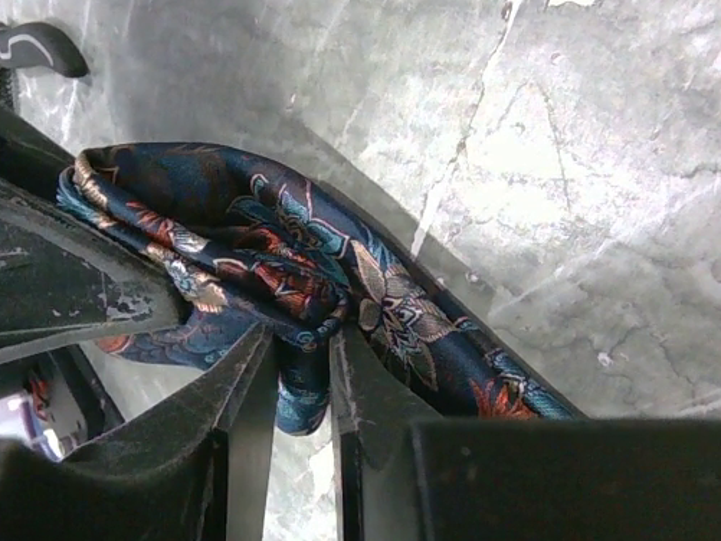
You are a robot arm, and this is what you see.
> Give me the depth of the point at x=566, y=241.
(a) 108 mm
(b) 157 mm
(a) 108 mm
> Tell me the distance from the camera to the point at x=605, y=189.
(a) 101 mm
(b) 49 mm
(a) 101 mm
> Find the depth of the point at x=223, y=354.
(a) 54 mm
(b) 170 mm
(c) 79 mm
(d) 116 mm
(d) 116 mm
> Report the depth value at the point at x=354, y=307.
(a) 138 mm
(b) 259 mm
(a) 138 mm
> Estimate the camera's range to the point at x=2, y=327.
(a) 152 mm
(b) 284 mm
(a) 152 mm
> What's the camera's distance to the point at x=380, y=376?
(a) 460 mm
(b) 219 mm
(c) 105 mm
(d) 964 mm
(c) 105 mm
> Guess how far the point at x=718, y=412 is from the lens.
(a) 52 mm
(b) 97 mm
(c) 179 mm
(b) 97 mm
